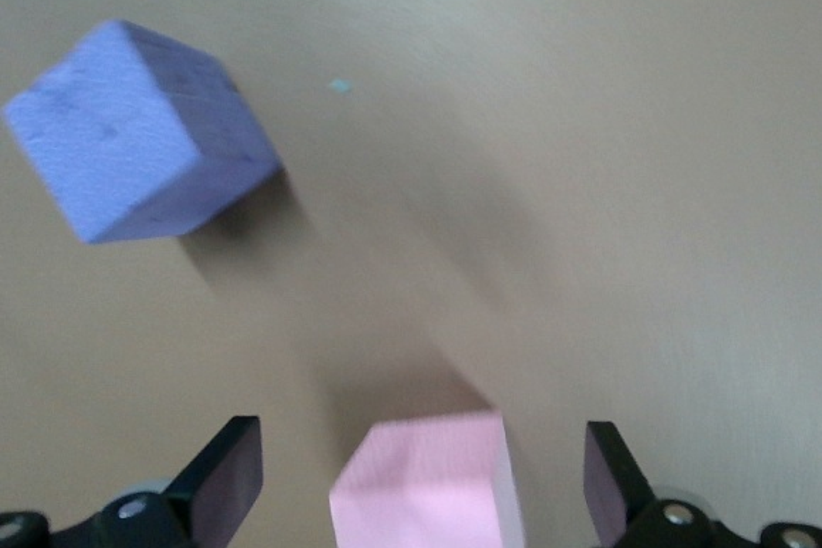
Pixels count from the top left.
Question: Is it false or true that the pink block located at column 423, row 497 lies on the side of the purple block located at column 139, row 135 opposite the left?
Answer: True

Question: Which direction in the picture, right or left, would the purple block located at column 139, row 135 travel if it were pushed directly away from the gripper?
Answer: Left

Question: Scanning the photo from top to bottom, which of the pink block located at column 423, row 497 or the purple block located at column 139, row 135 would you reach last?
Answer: The pink block

